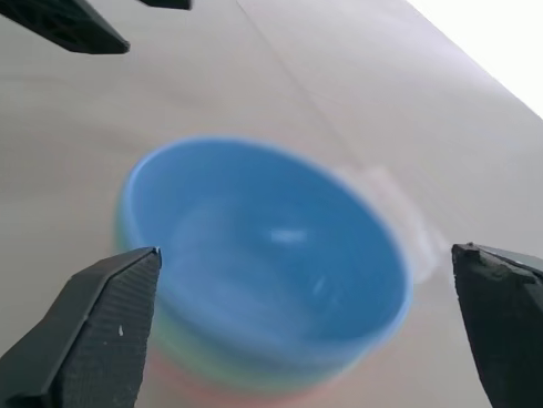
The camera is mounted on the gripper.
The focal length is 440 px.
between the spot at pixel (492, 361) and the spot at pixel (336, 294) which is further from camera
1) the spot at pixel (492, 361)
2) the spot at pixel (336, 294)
2)
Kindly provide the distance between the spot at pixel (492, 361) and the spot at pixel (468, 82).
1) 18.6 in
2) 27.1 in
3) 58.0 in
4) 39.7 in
2)
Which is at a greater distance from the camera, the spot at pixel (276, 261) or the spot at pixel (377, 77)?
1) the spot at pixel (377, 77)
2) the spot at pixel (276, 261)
1)
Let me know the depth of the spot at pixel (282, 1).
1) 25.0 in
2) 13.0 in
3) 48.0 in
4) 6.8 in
1)
